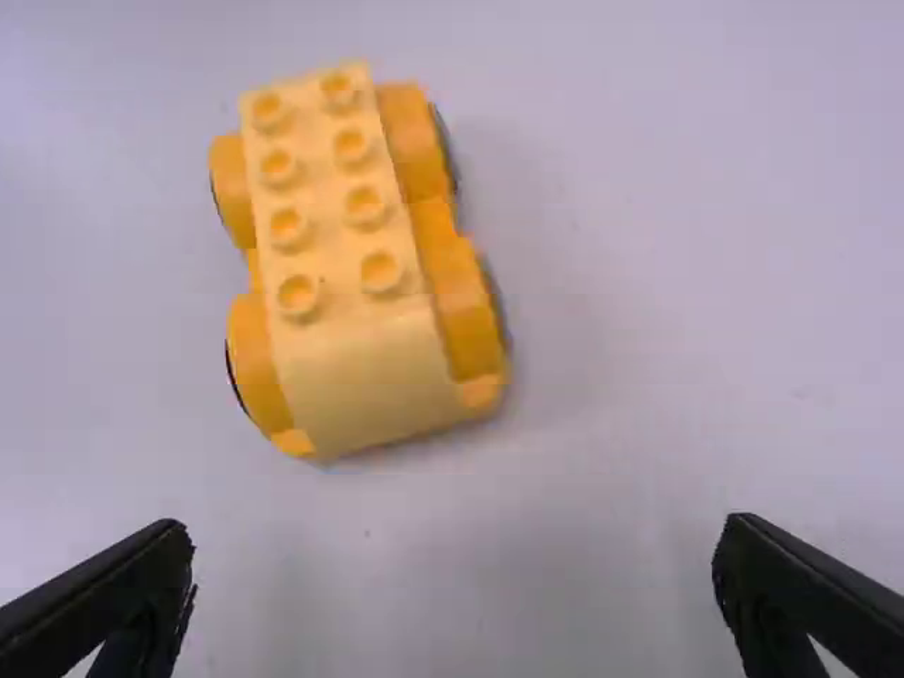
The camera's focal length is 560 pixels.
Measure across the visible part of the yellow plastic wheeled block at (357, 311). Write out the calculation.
Actual size: about 8.4 cm
Opposite edges: (299, 77), (390, 442)
Apparent size = sqrt((390 - 299)^2 + (442 - 77)^2) = 376 px
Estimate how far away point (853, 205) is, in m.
0.141
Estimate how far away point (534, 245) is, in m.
0.147
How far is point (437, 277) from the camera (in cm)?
10.6
